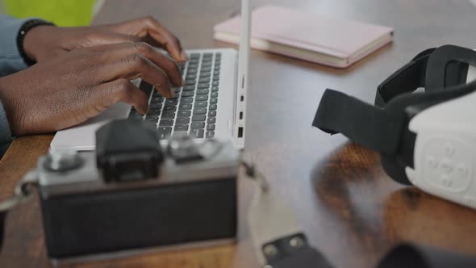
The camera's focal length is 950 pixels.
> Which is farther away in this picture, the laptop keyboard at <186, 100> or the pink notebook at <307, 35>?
the pink notebook
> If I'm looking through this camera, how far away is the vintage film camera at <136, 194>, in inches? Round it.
~28 inches
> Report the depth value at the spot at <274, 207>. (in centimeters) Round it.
~74 centimeters
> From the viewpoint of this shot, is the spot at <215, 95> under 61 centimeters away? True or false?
false
